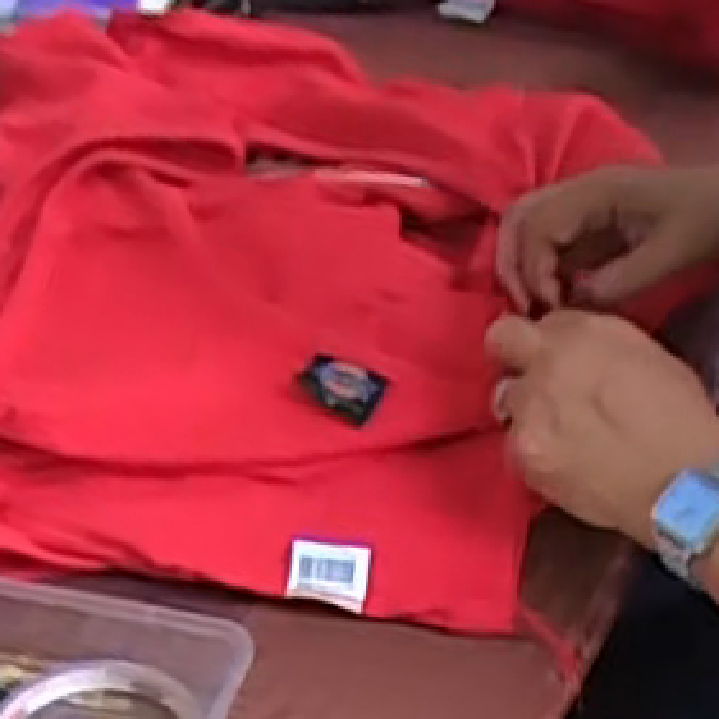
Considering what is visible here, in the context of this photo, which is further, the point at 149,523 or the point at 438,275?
the point at 438,275

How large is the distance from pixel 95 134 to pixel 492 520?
34.0 cm

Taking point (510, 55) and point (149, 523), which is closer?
point (149, 523)

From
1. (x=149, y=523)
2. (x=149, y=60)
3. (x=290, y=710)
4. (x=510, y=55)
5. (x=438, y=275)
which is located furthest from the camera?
(x=510, y=55)

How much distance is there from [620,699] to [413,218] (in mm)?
297

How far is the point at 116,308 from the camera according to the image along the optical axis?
2.540 ft

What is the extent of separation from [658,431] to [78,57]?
49.0 centimetres

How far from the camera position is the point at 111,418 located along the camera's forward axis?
0.718 metres

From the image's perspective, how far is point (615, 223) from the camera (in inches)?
30.89

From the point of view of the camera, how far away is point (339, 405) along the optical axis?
2.407 feet

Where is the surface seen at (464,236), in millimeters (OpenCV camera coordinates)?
(56, -65, 877)

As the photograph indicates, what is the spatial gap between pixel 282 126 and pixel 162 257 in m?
0.168

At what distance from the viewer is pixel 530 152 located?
92.5 centimetres

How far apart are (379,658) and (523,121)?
1.295 ft

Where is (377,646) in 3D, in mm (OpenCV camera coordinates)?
(7, 119, 659)

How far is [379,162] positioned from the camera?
35.94 inches

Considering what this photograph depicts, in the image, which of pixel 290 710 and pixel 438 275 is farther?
pixel 438 275

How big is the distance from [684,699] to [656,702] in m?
0.013

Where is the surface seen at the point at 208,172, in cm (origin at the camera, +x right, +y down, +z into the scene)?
(-8.1, -9.9, 87.1)

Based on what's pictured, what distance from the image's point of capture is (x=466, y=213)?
2.914 feet

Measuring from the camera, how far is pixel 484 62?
1.106 metres

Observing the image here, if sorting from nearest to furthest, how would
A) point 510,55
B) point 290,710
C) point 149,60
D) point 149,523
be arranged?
1. point 290,710
2. point 149,523
3. point 149,60
4. point 510,55

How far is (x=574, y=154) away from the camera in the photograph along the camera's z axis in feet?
3.083
